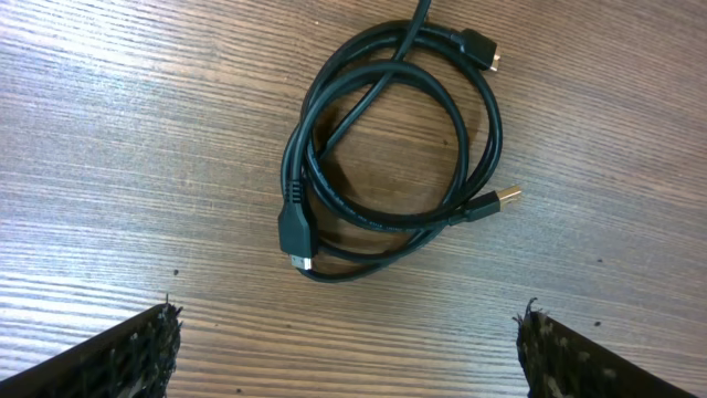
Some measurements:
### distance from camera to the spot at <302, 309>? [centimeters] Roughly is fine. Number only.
23

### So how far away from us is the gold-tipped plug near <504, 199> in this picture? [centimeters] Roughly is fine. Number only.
19

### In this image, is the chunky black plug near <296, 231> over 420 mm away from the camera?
no

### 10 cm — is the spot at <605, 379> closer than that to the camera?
yes

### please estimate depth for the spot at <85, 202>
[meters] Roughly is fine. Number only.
0.19

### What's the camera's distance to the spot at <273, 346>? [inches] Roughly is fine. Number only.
9

